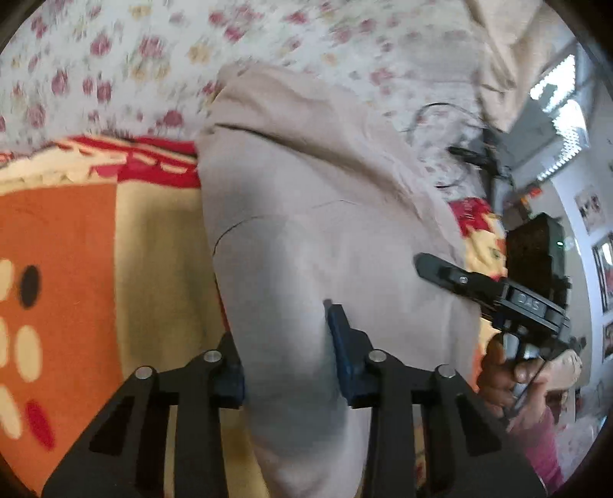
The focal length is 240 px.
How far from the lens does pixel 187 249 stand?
0.589ft

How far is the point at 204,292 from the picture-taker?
0.560 feet

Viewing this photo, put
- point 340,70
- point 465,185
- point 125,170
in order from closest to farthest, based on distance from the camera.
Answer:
point 125,170 < point 340,70 < point 465,185

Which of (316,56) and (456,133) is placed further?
(456,133)

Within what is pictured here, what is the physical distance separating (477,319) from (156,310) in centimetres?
24.9

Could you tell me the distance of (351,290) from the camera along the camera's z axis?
13.2 cm

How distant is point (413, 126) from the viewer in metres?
0.372

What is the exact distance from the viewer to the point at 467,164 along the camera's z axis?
0.504 metres

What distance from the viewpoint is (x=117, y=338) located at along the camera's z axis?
0.377ft

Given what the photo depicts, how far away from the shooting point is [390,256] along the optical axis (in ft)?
0.504

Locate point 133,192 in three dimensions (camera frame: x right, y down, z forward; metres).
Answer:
(-0.150, -0.054, 0.177)

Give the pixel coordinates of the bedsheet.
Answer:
(115,58)

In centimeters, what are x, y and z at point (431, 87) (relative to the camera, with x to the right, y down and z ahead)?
(28.9, -34.6, 35.0)

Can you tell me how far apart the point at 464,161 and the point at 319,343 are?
0.665 meters

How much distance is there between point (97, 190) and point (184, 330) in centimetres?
15.5

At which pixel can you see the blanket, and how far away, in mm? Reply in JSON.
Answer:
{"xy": [96, 238], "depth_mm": 138}

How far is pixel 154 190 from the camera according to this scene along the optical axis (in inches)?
7.49

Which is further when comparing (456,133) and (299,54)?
(456,133)

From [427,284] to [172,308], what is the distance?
0.187 m

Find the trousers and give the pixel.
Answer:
(314,215)
